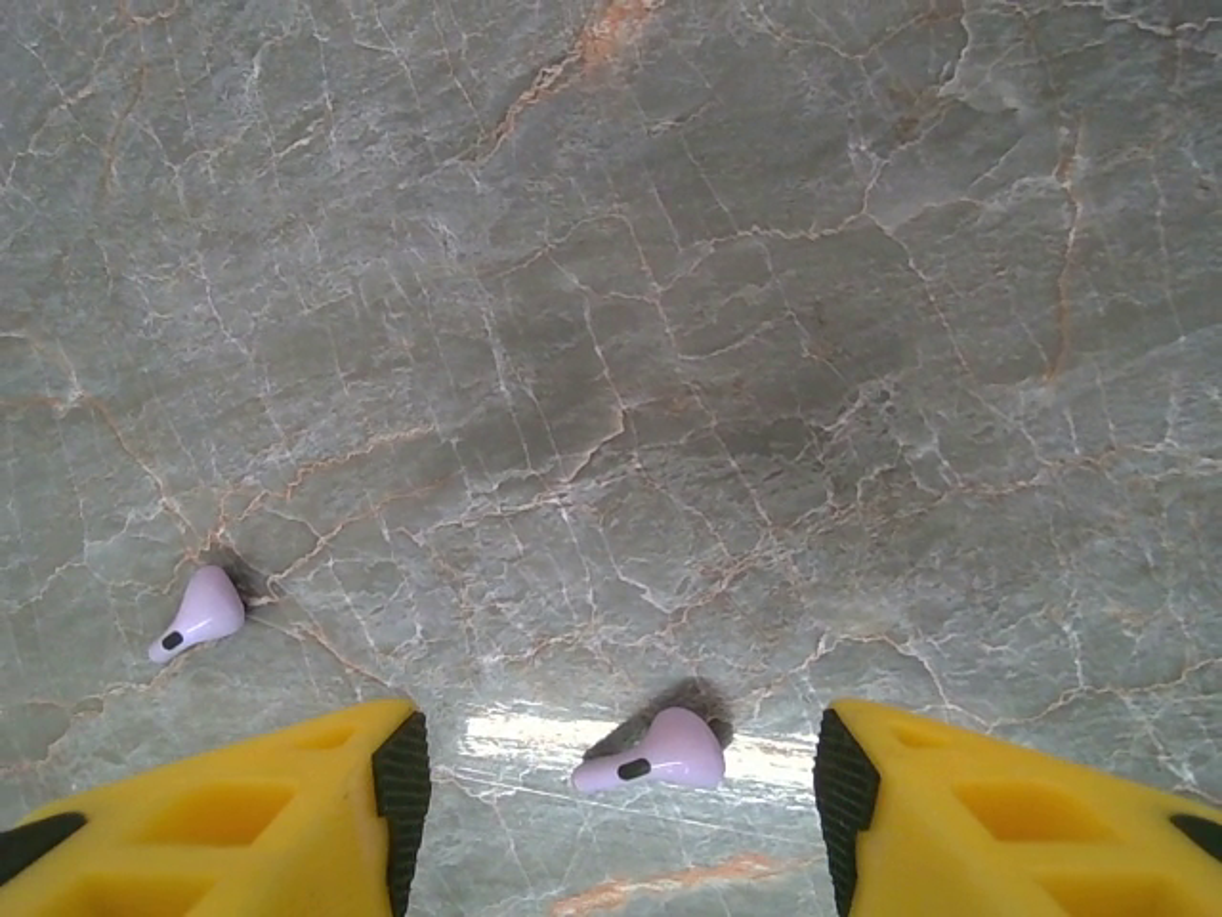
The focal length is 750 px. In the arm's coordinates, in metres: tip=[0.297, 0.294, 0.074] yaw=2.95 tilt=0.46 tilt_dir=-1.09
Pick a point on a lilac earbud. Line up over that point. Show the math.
Lilac earbud: pixel (680, 749)
Where the gripper would land: (705, 603)
Offset right in the picture ≈ -0.002 m
Offset up in the picture ≈ -0.025 m
Picture right, in the arm's axes = (cos(yaw), sin(yaw)) = (cos(2.95), sin(2.95)) = (-0.982, 0.190)
Picture up, in the arm's axes = (-sin(yaw), cos(yaw)) = (-0.190, -0.982)
Move = offset right × picture right + offset up × picture up = -0.002 × (-0.982, 0.190) + (-0.025) × (-0.190, -0.982) = (0.007, 0.024) m
Target = tip + move = (0.297, 0.294) + (0.007, 0.024) = (0.304, 0.318) m
Distance to move = √(0.007² + 0.024²) = 0.025 m
Lined up before the move (within 0.02 m)? 0.025 ≥ 0.02, so no
